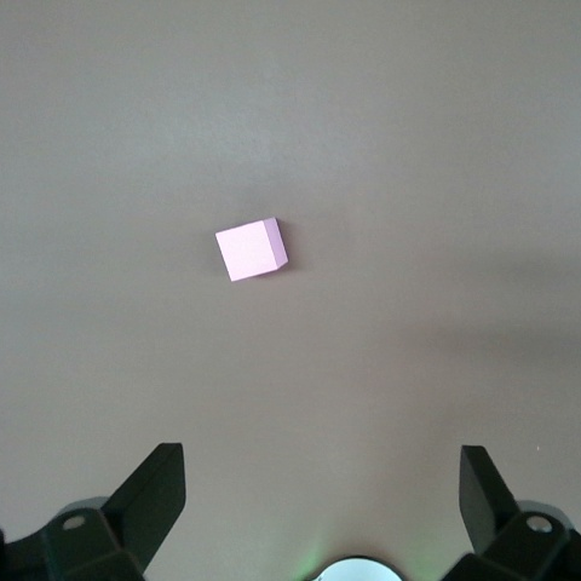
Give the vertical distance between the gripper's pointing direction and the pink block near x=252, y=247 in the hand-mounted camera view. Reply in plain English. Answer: I'd say 3.3 in up.
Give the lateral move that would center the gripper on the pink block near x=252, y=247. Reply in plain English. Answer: Maybe 4.2 in left.
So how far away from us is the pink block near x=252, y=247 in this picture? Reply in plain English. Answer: Maybe 21.8 in.
